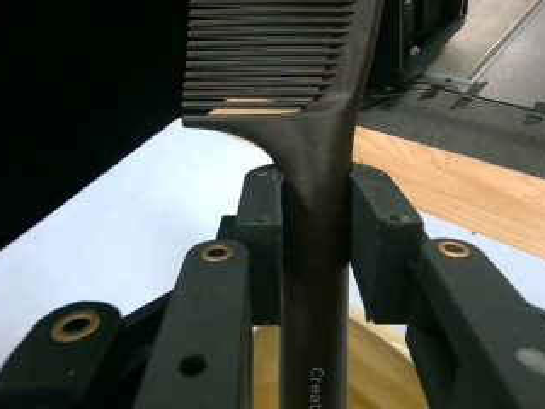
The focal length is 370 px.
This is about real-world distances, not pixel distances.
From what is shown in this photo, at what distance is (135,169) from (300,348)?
422 mm

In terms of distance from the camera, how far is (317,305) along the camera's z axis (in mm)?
100

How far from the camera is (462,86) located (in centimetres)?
156.1

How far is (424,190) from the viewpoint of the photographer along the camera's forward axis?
14.28 inches

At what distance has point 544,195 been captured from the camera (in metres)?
0.33

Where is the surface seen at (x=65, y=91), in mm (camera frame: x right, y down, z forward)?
(-468, -257, 855)

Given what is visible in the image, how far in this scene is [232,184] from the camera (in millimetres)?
411

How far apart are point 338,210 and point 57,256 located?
1.290ft

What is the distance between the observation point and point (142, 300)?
0.33 m

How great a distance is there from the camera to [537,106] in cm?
136.1

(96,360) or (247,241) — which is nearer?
(96,360)

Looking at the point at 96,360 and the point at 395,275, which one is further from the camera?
the point at 395,275

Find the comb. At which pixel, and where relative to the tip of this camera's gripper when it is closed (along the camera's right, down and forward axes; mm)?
(314, 128), offset (-3, -26, -17)

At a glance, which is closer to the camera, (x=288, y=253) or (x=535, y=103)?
(x=288, y=253)

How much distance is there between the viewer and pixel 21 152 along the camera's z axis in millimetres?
821

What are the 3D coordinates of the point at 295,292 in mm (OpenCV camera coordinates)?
(6, 24, 100)

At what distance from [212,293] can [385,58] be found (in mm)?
1671

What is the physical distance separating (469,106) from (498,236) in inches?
53.72
